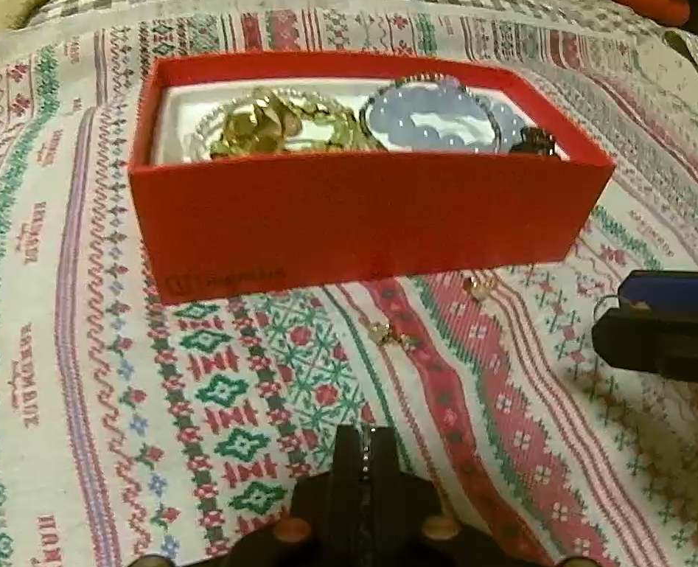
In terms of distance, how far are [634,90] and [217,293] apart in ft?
1.500

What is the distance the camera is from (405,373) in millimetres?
146

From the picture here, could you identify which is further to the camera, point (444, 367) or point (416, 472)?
point (444, 367)

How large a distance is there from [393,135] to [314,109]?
34 mm

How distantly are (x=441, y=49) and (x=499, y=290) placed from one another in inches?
10.86

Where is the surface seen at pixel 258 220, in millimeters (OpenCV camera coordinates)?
(-28, -20, 136)

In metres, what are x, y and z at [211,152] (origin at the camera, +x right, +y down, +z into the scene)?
(-0.047, -0.046, 0.147)

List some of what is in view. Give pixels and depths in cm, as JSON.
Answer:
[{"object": "red box", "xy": [368, 217], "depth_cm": 14.7}, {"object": "patterned cloth", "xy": [12, 379], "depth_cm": 12.2}]

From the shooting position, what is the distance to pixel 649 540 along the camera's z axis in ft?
0.361

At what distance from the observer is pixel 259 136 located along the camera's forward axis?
154 mm

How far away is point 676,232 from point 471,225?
165 mm

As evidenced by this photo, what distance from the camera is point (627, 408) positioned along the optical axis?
0.147 meters

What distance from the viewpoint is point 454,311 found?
0.168 m

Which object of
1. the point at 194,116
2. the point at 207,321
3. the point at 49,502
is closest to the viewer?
the point at 49,502

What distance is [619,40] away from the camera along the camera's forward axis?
1.392ft

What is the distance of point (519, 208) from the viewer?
6.40 inches

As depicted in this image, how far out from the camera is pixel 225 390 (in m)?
0.132

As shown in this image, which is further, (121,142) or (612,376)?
(121,142)
